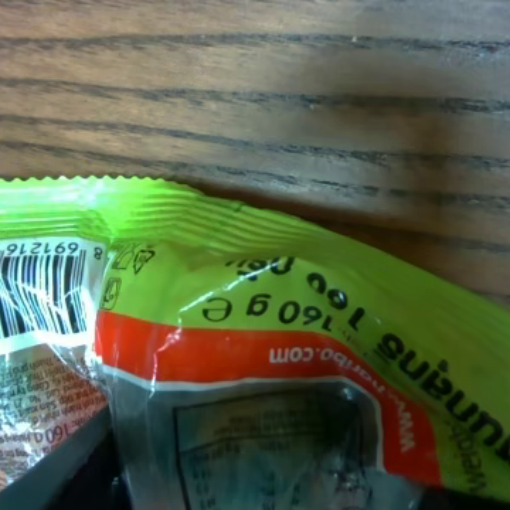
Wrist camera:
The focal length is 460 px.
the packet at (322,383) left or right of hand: right
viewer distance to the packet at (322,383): 3 in
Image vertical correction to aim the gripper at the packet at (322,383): up
